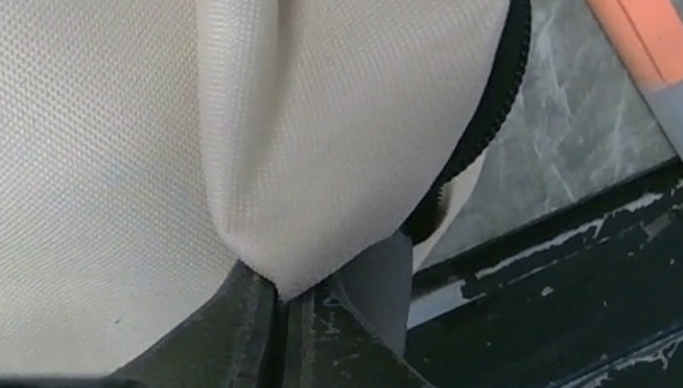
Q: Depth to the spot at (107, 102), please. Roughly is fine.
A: 13 centimetres
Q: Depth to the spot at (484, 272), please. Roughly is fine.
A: 28 centimetres
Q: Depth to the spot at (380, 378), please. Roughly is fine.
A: 8 centimetres
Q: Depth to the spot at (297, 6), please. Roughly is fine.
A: 12 centimetres
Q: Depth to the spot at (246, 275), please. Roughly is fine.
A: 12 centimetres
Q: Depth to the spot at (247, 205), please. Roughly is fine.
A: 11 centimetres
